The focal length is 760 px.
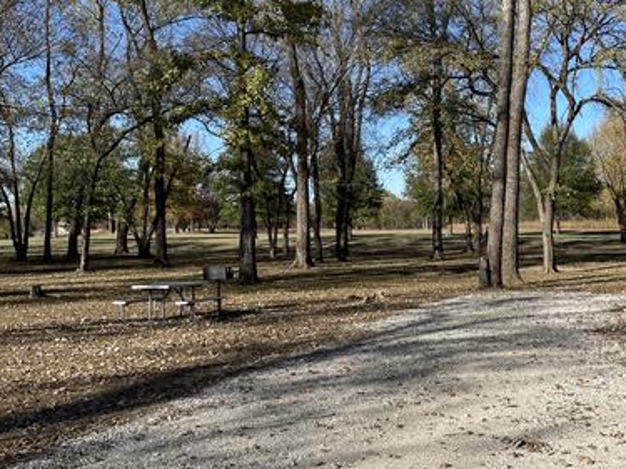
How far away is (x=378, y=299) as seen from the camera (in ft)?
51.2

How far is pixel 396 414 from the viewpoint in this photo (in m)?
6.23

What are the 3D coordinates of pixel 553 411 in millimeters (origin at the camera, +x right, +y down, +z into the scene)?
(2021, 1491, 6129)

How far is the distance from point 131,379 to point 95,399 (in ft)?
2.93

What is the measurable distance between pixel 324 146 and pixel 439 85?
14962 millimetres

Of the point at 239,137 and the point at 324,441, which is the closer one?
the point at 324,441

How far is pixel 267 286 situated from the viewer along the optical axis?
20154 mm

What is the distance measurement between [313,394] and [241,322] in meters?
5.64

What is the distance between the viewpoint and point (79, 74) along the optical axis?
32320 millimetres

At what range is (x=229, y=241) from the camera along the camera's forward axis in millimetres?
61265

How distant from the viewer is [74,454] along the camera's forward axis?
562 centimetres

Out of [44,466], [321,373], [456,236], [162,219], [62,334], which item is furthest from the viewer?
[456,236]

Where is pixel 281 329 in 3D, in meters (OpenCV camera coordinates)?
(-0.47, 1.46, 11.68)

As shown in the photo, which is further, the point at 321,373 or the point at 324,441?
the point at 321,373

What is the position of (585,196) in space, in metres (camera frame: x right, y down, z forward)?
(22.12, -3.19, 59.80)

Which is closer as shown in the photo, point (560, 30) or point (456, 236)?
point (560, 30)

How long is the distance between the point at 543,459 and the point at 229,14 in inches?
631

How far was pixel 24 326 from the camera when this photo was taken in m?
12.9

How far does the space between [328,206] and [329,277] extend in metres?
30.9

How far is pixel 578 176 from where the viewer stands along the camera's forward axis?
5547 cm

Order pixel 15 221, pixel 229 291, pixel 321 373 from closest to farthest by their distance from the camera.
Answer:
1. pixel 321 373
2. pixel 229 291
3. pixel 15 221

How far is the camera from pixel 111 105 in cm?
3025

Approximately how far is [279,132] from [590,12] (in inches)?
348
